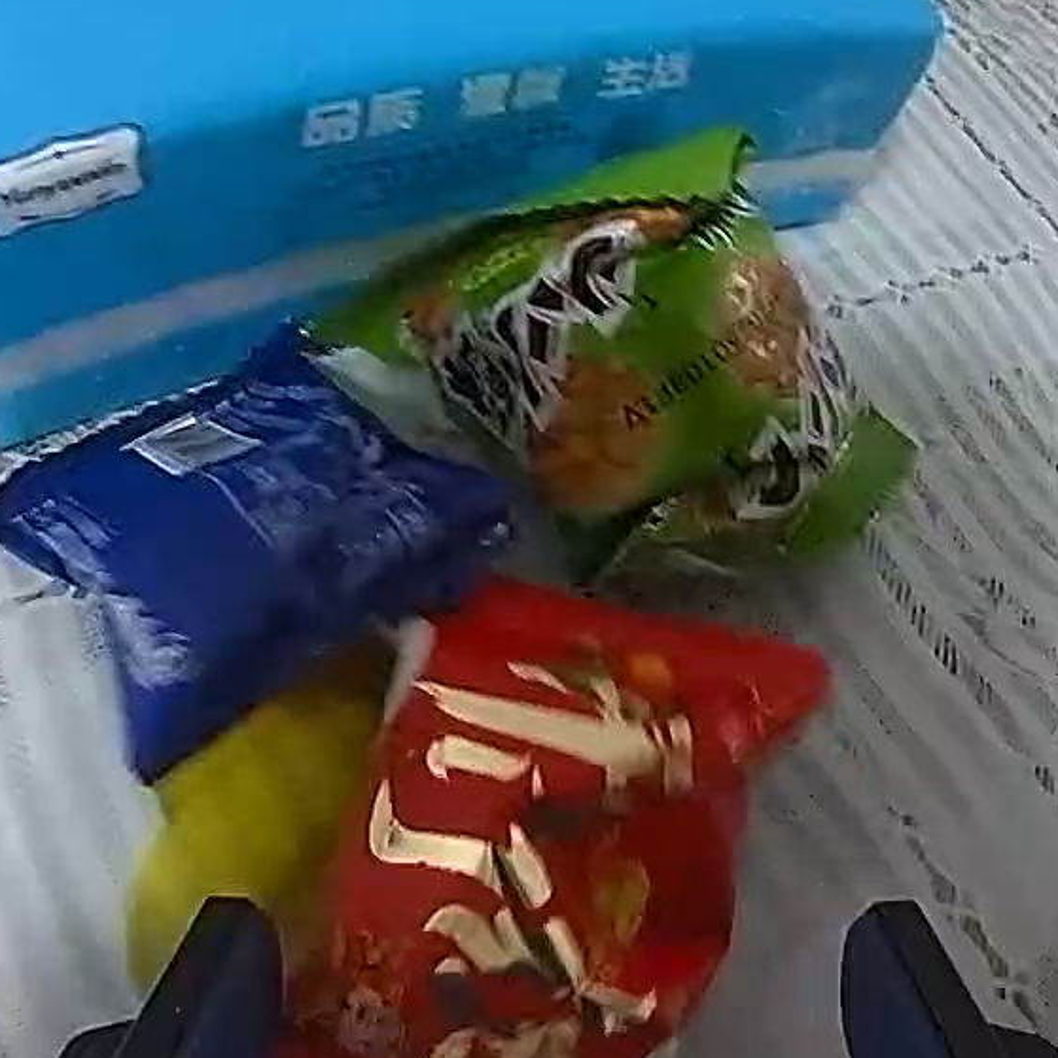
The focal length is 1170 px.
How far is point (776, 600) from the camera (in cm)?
16.8
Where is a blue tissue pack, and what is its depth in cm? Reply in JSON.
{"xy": [197, 67], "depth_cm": 11.9}
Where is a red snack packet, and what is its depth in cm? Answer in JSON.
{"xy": [534, 879], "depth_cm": 11.4}
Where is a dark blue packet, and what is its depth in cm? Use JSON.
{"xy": [250, 519], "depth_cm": 13.5}
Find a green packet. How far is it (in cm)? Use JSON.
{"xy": [617, 332], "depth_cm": 13.3}
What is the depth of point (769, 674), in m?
0.13
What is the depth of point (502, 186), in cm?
15.5
